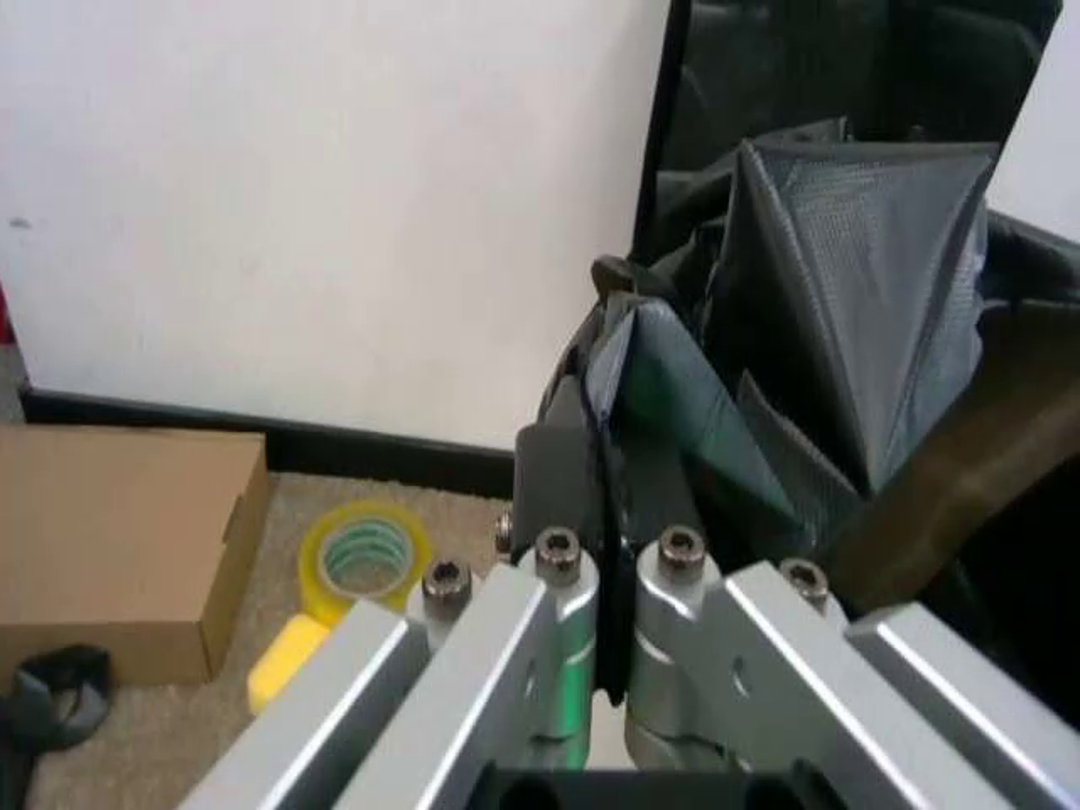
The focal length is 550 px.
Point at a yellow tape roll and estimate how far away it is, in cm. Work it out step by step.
Pixel: (377, 532)
Edge pixels: (299, 573), (429, 545)
Apparent size = √((429 − 299)² + (573 − 545)²) = 133 px
True size ≈ 10.7 cm
Depth = focal length × true size / apparent size = 550 × 10.7 / 133 = 44.2 cm
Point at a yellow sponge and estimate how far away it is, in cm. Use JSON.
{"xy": [301, 633], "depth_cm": 42.0}
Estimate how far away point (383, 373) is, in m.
0.524
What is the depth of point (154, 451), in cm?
48.7
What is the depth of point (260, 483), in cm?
50.3
